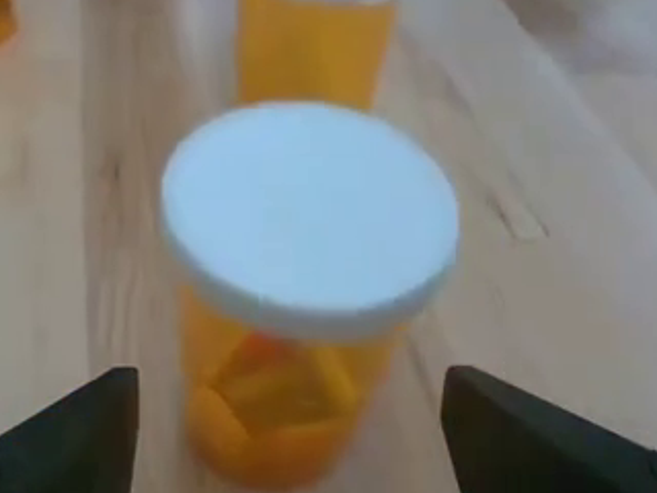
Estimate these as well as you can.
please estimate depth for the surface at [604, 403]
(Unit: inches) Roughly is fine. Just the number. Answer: 7
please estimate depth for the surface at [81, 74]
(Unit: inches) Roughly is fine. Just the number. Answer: 9
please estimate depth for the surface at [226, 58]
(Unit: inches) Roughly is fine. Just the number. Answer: 10
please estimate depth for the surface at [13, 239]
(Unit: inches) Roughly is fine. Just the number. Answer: 7
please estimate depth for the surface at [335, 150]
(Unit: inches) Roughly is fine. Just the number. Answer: 4
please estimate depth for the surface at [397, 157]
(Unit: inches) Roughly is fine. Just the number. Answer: 4
